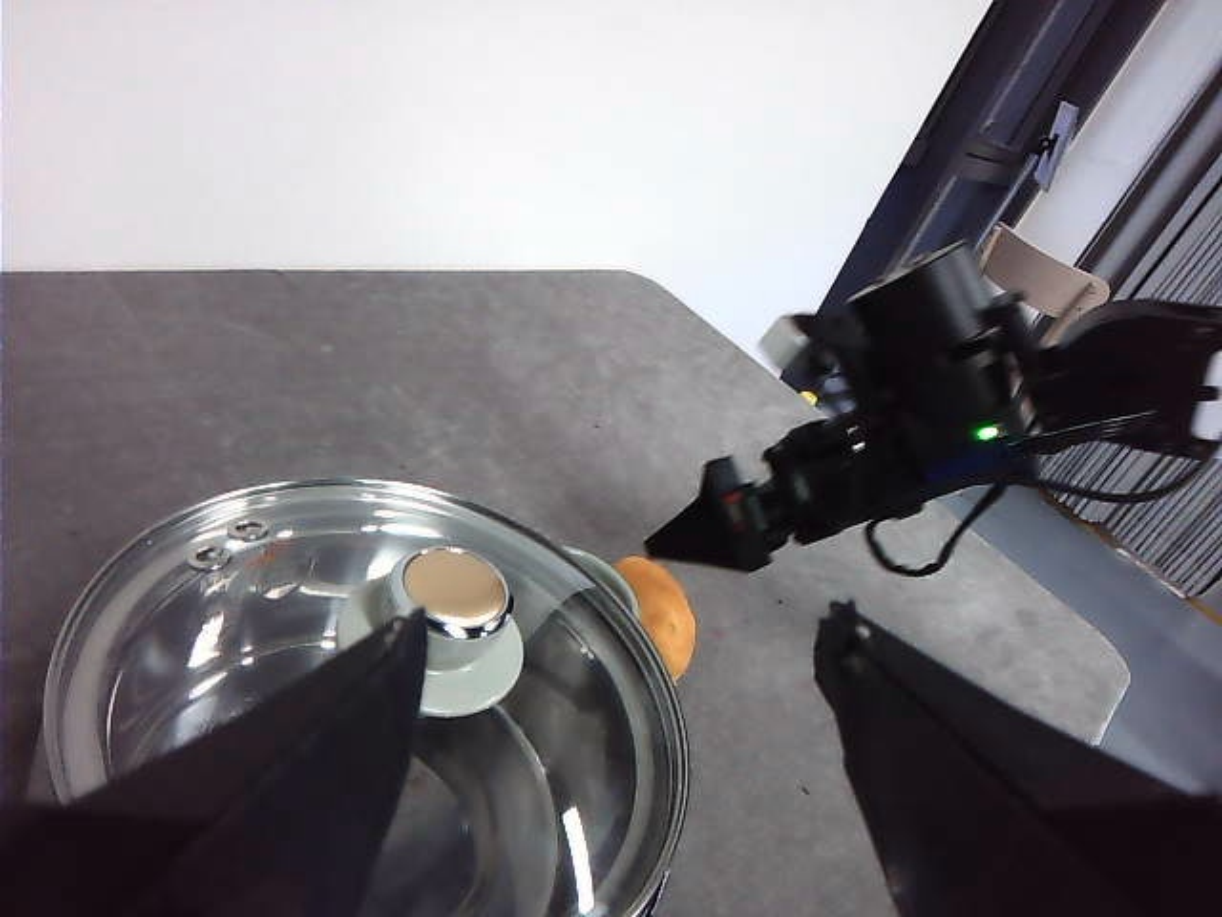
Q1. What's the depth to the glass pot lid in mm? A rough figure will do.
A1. Estimated at 438 mm.

